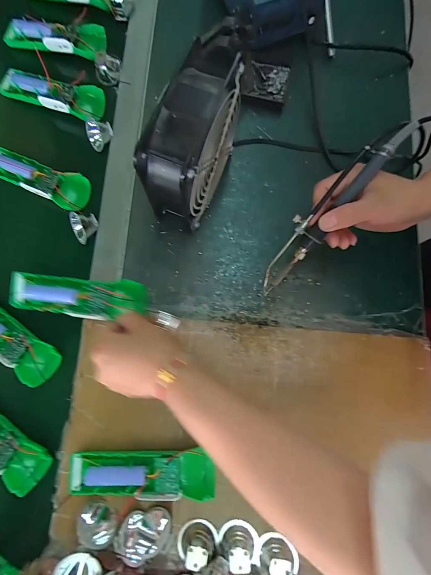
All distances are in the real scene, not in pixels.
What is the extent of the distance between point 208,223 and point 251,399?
9.08 inches

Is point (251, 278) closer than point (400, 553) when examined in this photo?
No

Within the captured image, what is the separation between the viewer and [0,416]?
0.324m

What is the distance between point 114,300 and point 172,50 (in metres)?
0.436

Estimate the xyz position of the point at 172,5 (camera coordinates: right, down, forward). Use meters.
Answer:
(-0.063, -0.411, 0.408)

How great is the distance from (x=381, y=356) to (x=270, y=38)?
1.494ft

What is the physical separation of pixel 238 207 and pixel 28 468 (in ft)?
1.343

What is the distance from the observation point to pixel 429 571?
0.487 feet

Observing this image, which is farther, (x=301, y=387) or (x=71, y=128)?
(x=71, y=128)

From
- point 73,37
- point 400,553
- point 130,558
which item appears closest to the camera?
point 400,553

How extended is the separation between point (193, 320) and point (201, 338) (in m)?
0.025

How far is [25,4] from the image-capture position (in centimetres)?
41.3

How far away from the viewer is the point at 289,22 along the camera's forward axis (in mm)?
387

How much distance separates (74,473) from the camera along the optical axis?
315 mm

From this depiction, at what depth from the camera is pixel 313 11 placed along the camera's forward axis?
15.21 inches

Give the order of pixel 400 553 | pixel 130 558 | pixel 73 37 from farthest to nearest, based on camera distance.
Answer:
pixel 73 37 → pixel 130 558 → pixel 400 553

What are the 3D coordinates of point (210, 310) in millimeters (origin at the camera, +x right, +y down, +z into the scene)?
(-7, 30, 371)

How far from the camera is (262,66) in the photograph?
1.337 feet

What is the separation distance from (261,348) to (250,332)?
0.024 metres

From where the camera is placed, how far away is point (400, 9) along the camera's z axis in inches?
25.19

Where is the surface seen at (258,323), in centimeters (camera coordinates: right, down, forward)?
(5.5, 4.6, 36.8)

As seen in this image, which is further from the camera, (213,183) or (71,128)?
(71,128)

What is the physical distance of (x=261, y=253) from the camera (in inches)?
15.25
